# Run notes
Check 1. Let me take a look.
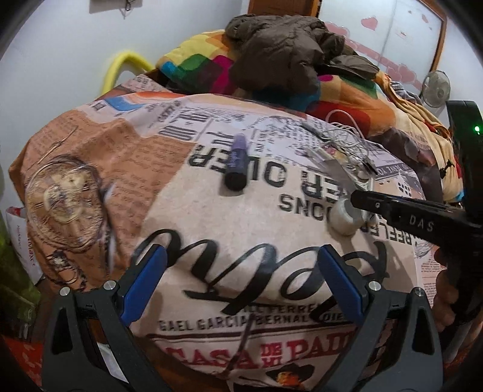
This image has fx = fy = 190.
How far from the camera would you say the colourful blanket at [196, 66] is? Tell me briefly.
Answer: Estimated at 48.2 cm.
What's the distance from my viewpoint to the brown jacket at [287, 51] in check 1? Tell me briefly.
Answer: About 27.1 cm.
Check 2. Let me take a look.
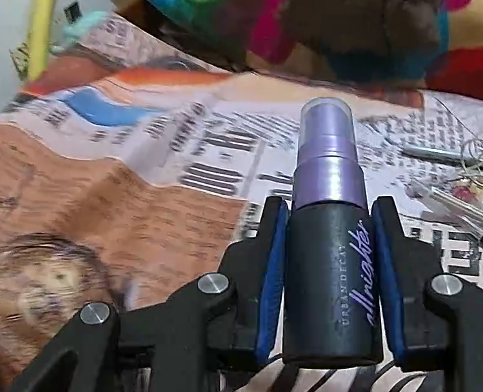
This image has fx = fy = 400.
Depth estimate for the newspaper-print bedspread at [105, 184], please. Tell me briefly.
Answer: About 35.5 cm.
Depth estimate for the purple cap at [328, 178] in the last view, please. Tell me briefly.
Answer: Approximately 11.3 cm.
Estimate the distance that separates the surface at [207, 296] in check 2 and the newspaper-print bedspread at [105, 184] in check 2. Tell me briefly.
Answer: Around 29.8 cm.
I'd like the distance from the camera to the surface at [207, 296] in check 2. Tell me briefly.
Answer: Looks like 8.3 cm.
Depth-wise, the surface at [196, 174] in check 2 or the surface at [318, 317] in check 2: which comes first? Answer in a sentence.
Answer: The surface at [318, 317] in check 2 sits closer.
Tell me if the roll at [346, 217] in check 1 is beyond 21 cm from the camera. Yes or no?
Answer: no
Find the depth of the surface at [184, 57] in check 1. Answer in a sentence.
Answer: The depth is 49.1 cm.
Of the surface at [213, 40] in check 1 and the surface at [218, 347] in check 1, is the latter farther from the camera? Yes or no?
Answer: no
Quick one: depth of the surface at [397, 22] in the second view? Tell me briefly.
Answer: 36.3 cm or so.
